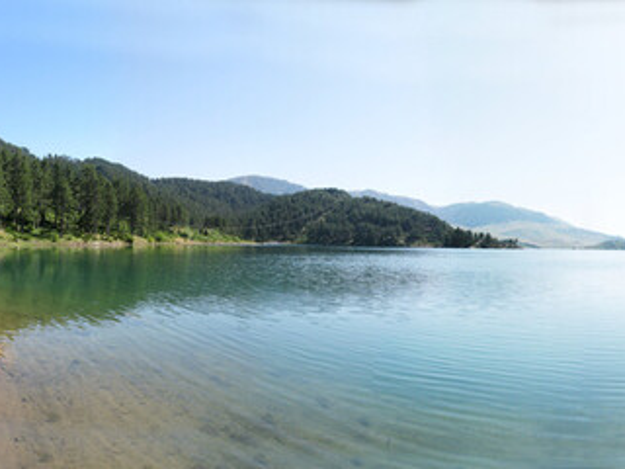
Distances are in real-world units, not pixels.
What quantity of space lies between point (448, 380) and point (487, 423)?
2740mm

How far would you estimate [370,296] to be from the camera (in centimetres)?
2715

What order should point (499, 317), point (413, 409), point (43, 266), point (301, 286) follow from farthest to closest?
point (43, 266) → point (301, 286) → point (499, 317) → point (413, 409)

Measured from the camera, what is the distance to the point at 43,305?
22.1 m

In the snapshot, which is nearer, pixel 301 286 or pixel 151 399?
pixel 151 399

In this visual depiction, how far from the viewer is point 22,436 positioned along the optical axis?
29.4ft

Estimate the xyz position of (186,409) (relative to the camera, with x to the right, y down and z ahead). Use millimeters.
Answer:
(-1629, 2513, 10033)

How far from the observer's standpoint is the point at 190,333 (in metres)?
17.2

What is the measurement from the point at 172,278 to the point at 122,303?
40.9 feet

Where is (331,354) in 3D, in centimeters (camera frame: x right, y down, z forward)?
(55, 260, 1422)

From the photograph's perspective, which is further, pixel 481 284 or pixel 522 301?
pixel 481 284

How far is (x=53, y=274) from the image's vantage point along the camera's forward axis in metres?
37.1

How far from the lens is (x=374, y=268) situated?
49572mm

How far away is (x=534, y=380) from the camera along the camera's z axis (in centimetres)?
1131

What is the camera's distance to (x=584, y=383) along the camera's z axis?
1085 centimetres

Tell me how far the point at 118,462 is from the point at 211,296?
18.4m

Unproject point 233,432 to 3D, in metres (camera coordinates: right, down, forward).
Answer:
(-0.88, 2.54, 8.78)

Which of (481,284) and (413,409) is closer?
(413,409)

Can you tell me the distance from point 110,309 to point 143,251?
67728 mm

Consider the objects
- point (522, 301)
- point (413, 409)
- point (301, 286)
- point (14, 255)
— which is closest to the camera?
point (413, 409)

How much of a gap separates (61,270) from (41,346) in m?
26.8

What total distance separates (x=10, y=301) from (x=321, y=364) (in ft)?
43.6

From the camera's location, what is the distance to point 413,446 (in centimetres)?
788
